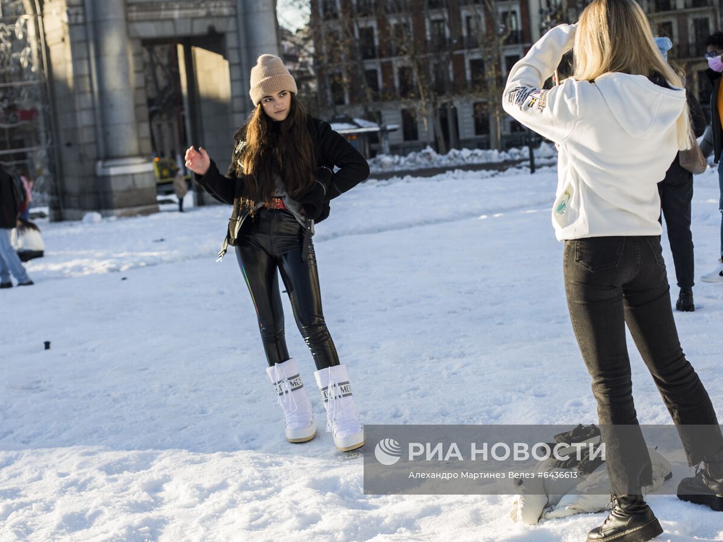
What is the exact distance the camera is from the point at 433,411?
5.15 meters

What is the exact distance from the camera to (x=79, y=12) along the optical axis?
69.3 feet

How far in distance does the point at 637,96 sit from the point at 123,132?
64.0ft

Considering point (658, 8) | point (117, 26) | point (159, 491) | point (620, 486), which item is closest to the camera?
point (620, 486)

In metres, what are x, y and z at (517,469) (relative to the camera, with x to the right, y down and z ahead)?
(0.64, 0.81, 4.17)

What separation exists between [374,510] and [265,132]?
6.05ft

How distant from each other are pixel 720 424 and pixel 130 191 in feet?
61.1

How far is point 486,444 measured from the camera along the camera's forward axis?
455 cm

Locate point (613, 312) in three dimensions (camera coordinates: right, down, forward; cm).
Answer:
(80, 13, 323)

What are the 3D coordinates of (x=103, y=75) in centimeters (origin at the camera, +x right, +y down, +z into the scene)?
(-541, -409, 2125)

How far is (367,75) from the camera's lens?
63002 mm

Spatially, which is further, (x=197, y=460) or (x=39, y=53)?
(x=39, y=53)

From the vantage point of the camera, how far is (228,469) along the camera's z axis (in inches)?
175

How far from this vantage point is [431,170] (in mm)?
35955

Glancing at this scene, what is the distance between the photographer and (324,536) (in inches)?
141

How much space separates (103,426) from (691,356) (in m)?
3.27

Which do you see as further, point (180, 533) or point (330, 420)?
point (330, 420)

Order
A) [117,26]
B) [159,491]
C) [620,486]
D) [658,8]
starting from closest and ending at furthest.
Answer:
1. [620,486]
2. [159,491]
3. [117,26]
4. [658,8]

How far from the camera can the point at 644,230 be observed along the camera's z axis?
3.23 meters

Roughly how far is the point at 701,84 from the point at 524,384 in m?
59.7

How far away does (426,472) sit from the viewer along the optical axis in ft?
14.0

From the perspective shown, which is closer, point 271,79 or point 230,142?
point 271,79

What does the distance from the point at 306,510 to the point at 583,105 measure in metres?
1.84
